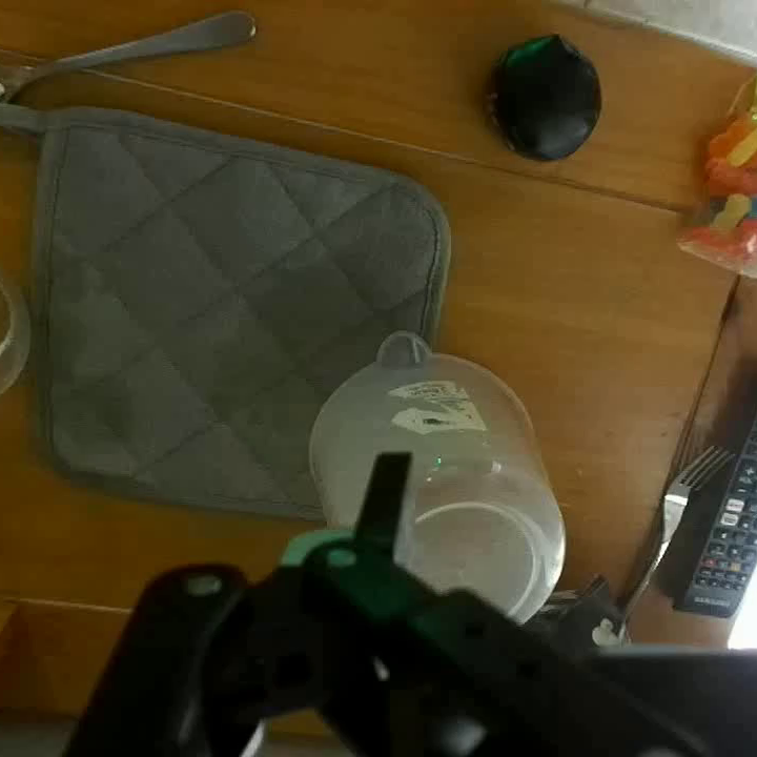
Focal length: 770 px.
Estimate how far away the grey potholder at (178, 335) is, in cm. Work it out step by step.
Actual size ~ 20.8 cm
Edge pixels: (153, 497), (211, 133)
Size in the image = sqrt((211 - 153)**2 + (497 - 133)**2) = 369 px
Distance from the camera = focal length * actual size / size in the image = 770 * 20.8 / 369 = 43.4 cm
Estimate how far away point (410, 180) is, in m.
0.41
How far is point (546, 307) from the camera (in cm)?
44.6
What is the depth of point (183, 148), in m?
0.39
